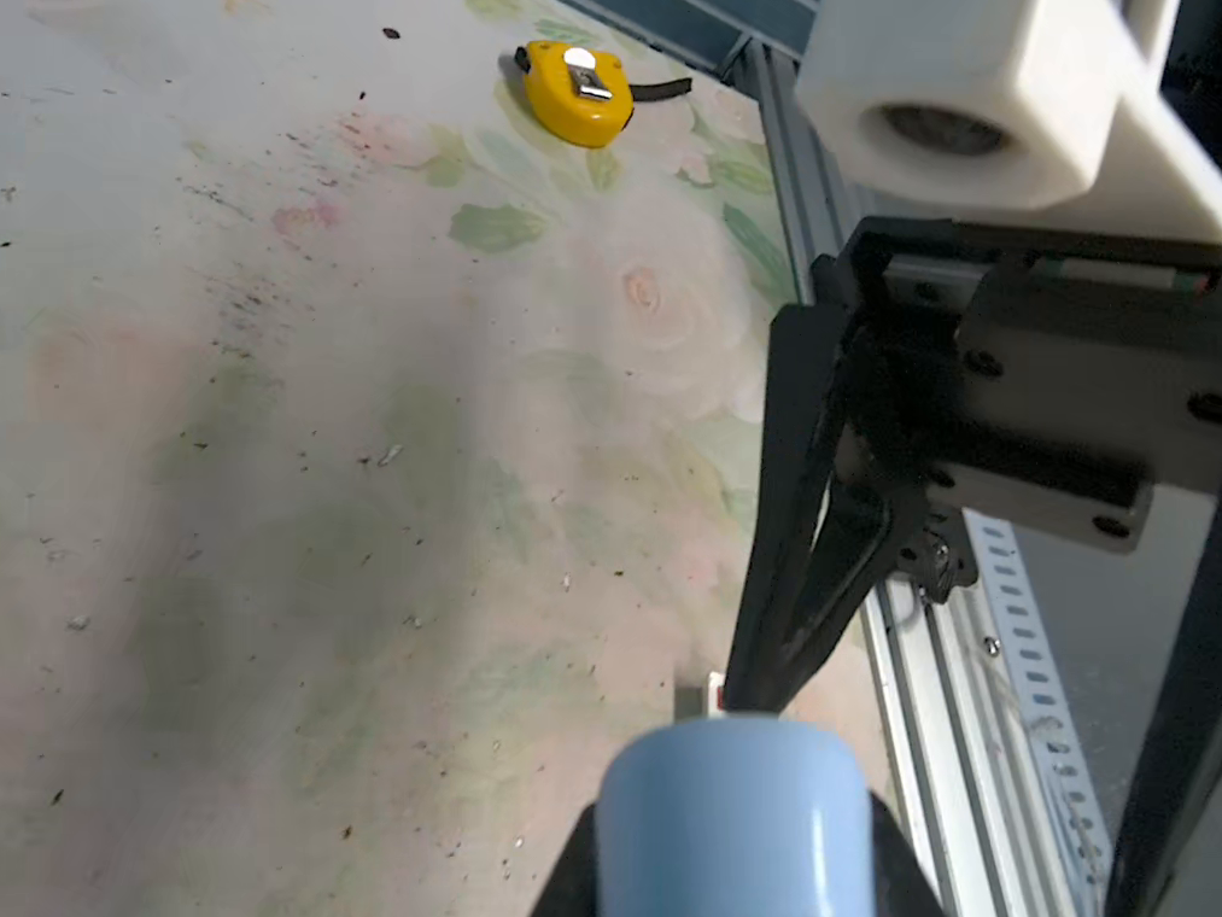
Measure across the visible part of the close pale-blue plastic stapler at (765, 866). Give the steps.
Physical size ~ 2.6 cm
Opposite edges: (595, 866), (872, 866)
Apparent size = 872 - 595 = 277 px
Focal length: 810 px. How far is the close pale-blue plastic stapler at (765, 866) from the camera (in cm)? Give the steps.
Depth = focal length * physical size / apparent size = 810 * 2.6 / 277 = 7.6 cm
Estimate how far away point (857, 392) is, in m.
0.167
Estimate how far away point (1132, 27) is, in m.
0.103
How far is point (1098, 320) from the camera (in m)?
0.140
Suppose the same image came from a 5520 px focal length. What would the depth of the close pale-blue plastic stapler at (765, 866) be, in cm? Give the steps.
Depth = focal length * physical size / apparent size = 5520 * 2.6 / 277 = 51.8 cm
